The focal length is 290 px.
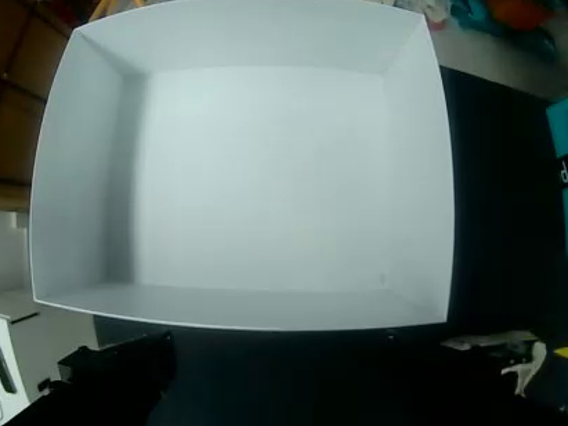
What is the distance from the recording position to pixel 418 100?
0.853 ft

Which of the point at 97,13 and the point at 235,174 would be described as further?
the point at 97,13

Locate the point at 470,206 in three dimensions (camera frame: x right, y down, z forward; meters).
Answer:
(0.263, -0.013, 0.352)

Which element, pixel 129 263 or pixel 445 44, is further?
pixel 445 44

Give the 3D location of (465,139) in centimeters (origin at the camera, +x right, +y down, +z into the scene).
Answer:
(26.4, -11.2, 35.9)

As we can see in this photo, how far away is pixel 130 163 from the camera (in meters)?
0.344

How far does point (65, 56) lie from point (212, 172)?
9.11 inches

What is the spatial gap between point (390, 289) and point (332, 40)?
0.991 ft

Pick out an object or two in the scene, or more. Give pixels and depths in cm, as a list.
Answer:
- white box (243,310): 25.1 cm

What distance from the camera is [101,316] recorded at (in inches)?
13.00

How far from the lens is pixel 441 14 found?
1104 mm

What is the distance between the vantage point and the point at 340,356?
0.335 m

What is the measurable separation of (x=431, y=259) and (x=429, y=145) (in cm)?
10.3

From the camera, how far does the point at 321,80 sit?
1.170 feet

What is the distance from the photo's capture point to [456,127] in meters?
0.360

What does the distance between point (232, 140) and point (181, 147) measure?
2.60 inches

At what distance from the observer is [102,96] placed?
303 mm

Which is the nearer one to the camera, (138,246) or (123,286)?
(123,286)
